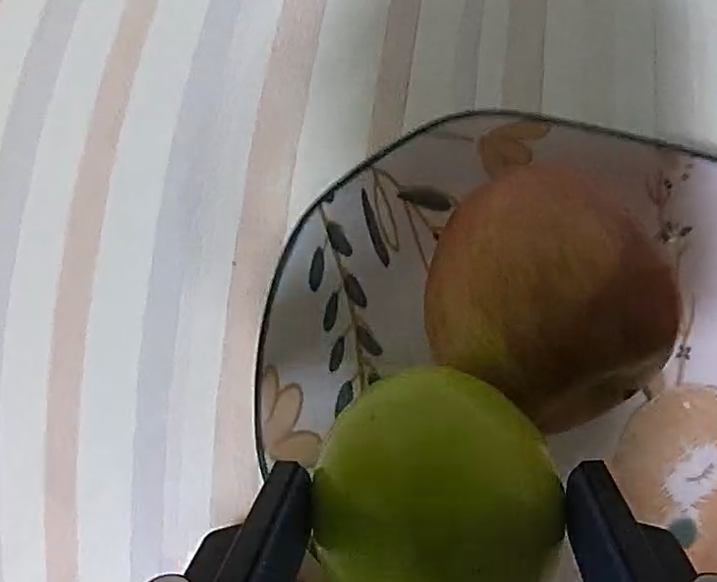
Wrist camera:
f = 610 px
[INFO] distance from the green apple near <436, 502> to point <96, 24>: 20 cm
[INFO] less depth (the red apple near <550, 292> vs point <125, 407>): The red apple near <550, 292>
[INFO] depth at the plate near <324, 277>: 17 cm
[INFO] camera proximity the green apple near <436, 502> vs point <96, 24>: The green apple near <436, 502>
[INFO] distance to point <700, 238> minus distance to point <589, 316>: 6 cm
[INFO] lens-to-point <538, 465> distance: 11 cm
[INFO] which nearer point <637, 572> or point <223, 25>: Point <637, 572>
